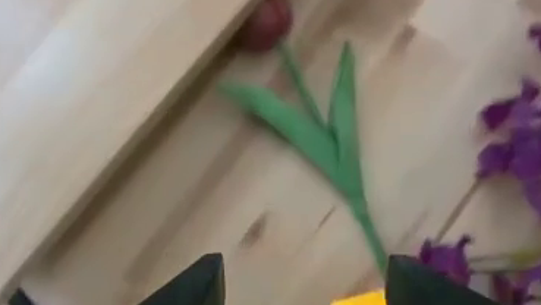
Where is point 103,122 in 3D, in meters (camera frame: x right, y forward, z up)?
(-0.092, 0.261, 0.016)

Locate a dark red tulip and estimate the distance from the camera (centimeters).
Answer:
[266,24], 29.3 centimeters

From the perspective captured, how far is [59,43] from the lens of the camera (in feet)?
0.927

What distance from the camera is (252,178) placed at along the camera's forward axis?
0.283m

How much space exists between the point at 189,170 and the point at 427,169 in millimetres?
140

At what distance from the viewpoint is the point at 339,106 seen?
0.286 meters

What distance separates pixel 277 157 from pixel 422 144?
83 millimetres

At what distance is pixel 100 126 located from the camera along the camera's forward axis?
261 millimetres

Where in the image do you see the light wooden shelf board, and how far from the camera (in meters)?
(41,115), 0.270 meters

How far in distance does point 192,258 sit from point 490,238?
0.542 ft

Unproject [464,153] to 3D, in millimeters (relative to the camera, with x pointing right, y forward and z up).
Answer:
(108, 267, -1)

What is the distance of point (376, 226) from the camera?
262 mm

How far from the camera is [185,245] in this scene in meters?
0.277

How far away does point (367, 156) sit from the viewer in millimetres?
276

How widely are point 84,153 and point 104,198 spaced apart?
0.157 feet

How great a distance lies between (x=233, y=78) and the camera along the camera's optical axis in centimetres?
30.6
